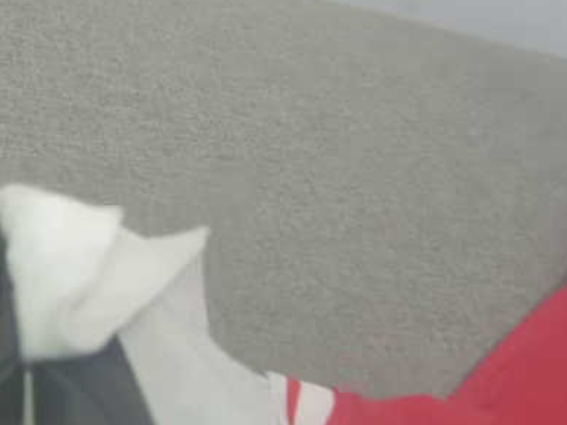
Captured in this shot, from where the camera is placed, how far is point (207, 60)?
0.356m

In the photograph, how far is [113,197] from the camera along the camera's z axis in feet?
0.848

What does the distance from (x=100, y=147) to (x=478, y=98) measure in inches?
9.88

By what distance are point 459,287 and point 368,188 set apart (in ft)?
0.178

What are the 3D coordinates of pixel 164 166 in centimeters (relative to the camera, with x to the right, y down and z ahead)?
(-4.5, -1.9, 28.4)

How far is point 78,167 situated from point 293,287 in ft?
0.292

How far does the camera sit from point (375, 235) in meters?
0.317

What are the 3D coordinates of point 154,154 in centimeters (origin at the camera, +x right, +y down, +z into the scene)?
(-5.0, -2.4, 28.6)

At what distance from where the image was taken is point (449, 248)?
13.22 inches

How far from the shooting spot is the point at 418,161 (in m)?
0.372

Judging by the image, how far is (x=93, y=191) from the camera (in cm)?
25.6

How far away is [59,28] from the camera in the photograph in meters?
0.319

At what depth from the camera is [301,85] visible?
376mm

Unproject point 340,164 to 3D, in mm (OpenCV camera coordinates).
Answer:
(23, -22, 340)

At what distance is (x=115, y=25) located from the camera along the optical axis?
1.123 feet

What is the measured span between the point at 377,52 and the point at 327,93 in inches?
2.79
